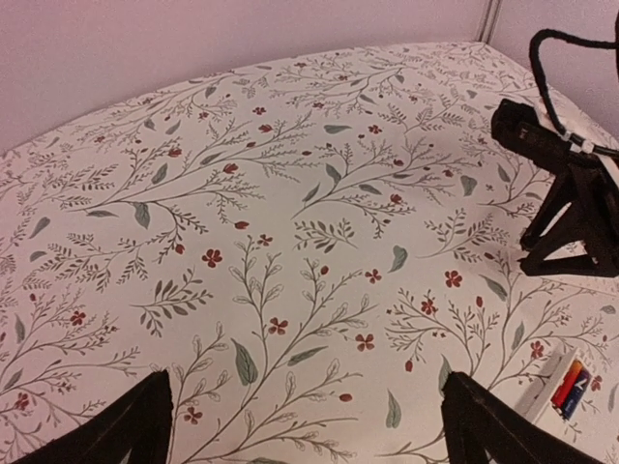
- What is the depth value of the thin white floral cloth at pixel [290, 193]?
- 30.2 cm
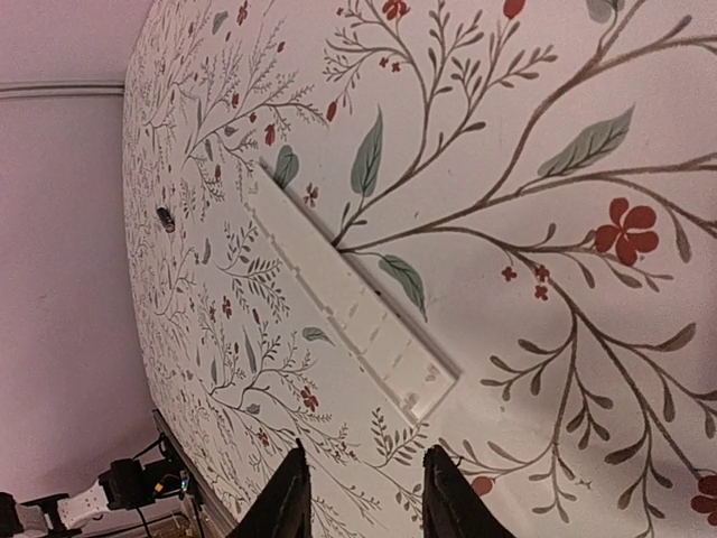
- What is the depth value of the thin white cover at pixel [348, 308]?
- 15.3 cm
